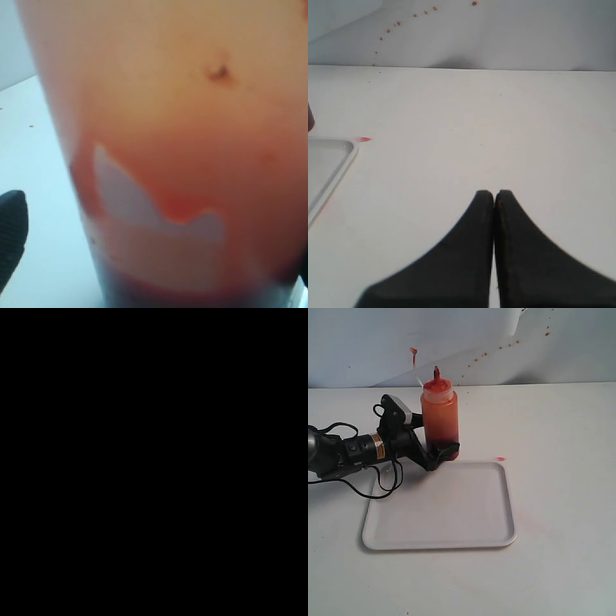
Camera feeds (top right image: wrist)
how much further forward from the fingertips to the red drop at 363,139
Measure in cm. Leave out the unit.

34.7

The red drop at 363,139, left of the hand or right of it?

left

